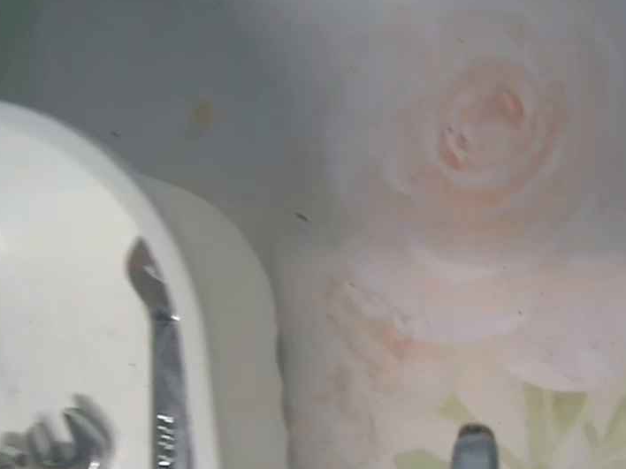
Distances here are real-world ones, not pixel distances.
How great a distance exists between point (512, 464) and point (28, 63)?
0.199 meters

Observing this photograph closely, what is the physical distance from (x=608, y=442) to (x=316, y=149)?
125mm

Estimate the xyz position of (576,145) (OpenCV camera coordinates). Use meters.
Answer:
(0.078, -0.025, 0.170)

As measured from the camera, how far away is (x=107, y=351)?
22.0 cm

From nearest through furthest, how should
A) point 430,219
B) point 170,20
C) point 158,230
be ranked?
point 158,230
point 430,219
point 170,20

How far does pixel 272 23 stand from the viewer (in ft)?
0.664

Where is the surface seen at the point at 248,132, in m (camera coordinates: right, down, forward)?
(-0.018, -0.028, 0.204)

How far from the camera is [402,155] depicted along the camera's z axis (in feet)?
0.615

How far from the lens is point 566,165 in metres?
0.171

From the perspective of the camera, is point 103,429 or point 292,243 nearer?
point 292,243

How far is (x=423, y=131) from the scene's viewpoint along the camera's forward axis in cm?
18.5

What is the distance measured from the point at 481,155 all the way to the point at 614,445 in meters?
0.093

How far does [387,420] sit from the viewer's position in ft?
0.615

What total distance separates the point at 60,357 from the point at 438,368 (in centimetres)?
13.1

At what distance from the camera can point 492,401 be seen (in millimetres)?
176

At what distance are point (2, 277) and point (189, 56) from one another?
0.316 feet

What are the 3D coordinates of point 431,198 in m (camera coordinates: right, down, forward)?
(0.037, -0.010, 0.184)

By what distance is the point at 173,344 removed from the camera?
212 mm

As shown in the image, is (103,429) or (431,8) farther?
(103,429)

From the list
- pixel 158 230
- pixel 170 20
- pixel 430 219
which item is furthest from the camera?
pixel 170 20

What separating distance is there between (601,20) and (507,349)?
9.4 centimetres

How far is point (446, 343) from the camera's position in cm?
18.1
